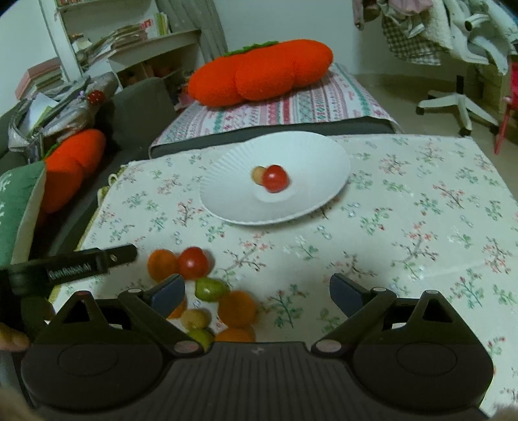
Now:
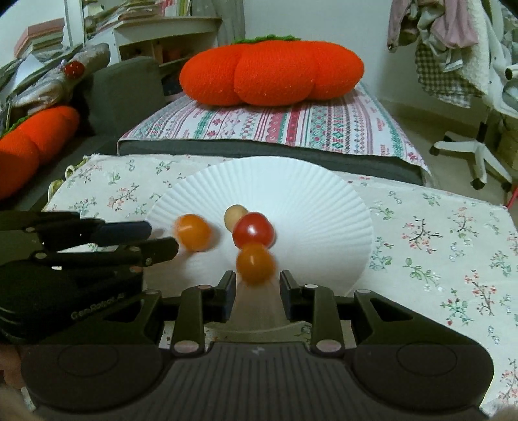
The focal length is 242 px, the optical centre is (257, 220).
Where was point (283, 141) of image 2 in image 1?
[282, 122]
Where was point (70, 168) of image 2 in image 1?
[112, 176]
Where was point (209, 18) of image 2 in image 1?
[189, 31]
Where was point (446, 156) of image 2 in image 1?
[432, 113]
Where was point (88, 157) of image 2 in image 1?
[125, 165]
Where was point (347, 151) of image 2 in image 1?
[329, 119]
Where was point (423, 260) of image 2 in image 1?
[396, 179]
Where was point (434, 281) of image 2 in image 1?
[407, 190]
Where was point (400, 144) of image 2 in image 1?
[367, 106]
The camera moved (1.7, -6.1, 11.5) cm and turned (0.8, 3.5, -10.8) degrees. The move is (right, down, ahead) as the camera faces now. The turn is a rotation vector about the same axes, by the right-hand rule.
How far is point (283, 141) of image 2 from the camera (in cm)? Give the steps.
In image 1: (282, 122)
Lens distortion: too large to triangulate
Depth by eye ≈ 33.5 cm
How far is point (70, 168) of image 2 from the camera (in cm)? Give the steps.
In image 1: (112, 176)
Lens distortion: too large to triangulate
Depth by eye ≈ 35.5 cm
